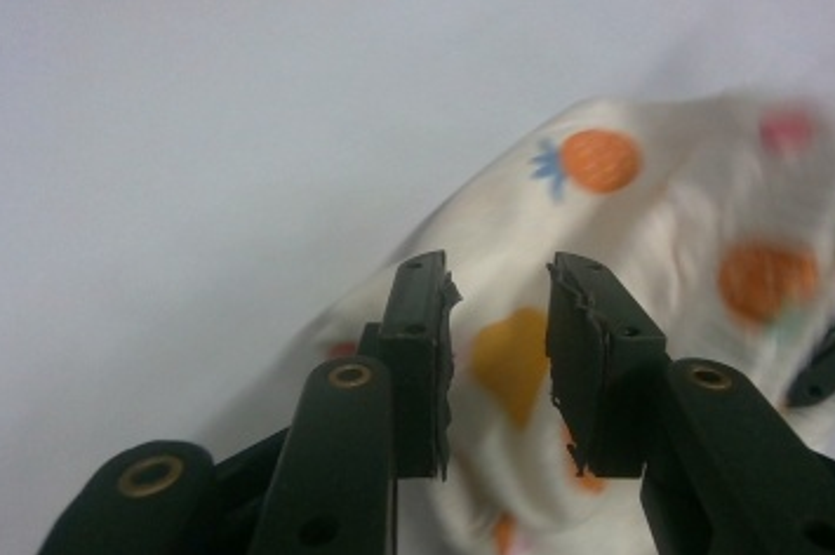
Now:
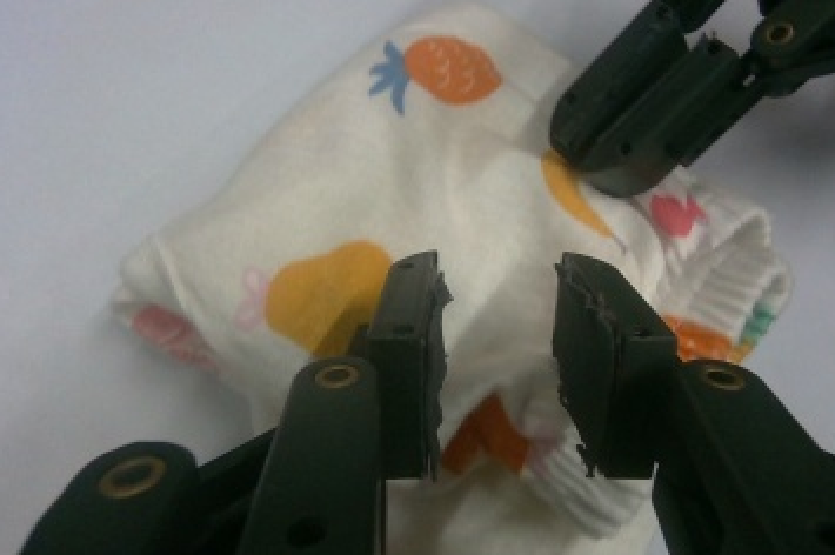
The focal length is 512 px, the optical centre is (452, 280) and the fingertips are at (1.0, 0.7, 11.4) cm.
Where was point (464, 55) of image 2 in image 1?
[611, 148]
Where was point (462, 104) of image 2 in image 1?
[607, 192]
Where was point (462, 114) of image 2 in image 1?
[606, 201]
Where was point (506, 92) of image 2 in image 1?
[646, 178]
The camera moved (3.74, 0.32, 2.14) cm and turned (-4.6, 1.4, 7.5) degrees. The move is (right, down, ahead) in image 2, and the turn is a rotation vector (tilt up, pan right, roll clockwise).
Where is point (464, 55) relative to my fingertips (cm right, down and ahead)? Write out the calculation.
Match in image 1: (611, 148)
Lens distortion: small
Corrected for the turn = (611, 148) rotated by (4.6, -1.4, -7.5) degrees = (580, 85)
Shift in x = 580 - 464 = 116 px
Pixels from centre = 580 - 452 = 128 px
Depth = (focal length * move right - pixels from centre * move ahead) / shift = (512 * 3.74 - 128 * 2.14) / 116 = (1914.88 - 273.92) / 116 = 1640.96 / 116 = 14.1 cm
Right of the camera = (x - centre x) * depth / focal length = (464 - 452) * 14.1 / 512 = 0.3 cm
Down from the camera = (y - centre y) * depth / focal length = (55 - 280) * 14.1 / 512 = -6.2 cm
Offset = (right, down, depth) - fingertips = (0.3, -6.2, 14.1) - (1.0, 0.7, 11.4) = (-0.7, -6.9, 2.7) cm
Between the fingers? no
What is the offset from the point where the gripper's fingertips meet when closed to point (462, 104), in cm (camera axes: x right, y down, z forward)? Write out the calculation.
Match in image 1: (607, 192)
Lens distortion: small
Corrected for the turn = (607, 192) rotated by (4.6, -1.4, -7.5) degrees = (581, 131)
Shift in x = 581 - 462 = 119 px
Pixels from centre = 581 - 452 = 129 px
Depth = (focal length * move right - pixels from centre * move ahead) / shift = (512 * 3.74 - 129 * 2.14) / 119 = (1914.88 - 276.06) / 119 = 1638.82 / 119 = 13.8 cm
Right of the camera = (x - centre x) * depth / focal length = (462 - 452) * 13.8 / 512 = 0.3 cm
Down from the camera = (y - centre y) * depth / focal length = (104 - 280) * 13.8 / 512 = -4.7 cm
Offset = (right, down, depth) - fingertips = (0.3, -4.7, 13.8) - (1.0, 0.7, 11.4) = (-0.7, -5.4, 2.4) cm
Between the fingers? no
